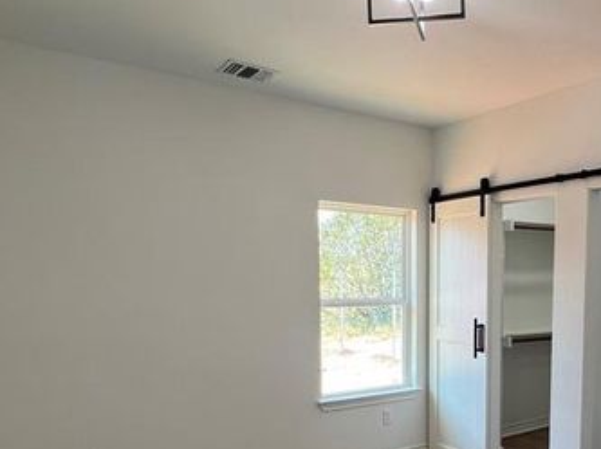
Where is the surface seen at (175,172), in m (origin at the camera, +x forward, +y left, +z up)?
(3.98, 0.68, 0.27)

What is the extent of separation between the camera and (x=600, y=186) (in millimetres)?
3344

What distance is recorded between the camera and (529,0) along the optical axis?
2643 mm

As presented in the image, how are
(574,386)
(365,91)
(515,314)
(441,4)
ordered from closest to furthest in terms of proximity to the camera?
(441,4) < (574,386) < (365,91) < (515,314)

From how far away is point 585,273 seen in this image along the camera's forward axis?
3.38 meters

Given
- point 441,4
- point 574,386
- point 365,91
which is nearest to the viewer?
point 441,4

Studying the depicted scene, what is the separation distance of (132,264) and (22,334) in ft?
2.17

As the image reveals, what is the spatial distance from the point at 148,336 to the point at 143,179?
91 cm

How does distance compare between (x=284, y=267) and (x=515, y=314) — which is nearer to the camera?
(x=284, y=267)

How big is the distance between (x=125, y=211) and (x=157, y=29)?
1.04 m

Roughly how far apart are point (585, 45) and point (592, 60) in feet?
0.73

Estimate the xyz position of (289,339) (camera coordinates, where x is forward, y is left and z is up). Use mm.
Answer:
(4184, 51, -807)

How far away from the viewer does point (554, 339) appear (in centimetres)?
358

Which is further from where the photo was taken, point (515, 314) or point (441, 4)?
point (515, 314)

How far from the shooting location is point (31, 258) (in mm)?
3610

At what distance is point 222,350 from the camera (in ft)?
13.1

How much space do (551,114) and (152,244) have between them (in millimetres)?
2573

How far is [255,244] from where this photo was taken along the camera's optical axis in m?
4.14

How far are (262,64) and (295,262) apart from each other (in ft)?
4.16

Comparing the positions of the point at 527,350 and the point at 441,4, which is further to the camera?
the point at 527,350

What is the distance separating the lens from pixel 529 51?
3.17m

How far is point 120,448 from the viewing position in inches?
144

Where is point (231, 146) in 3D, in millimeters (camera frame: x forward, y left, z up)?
(4146, 371, 445)
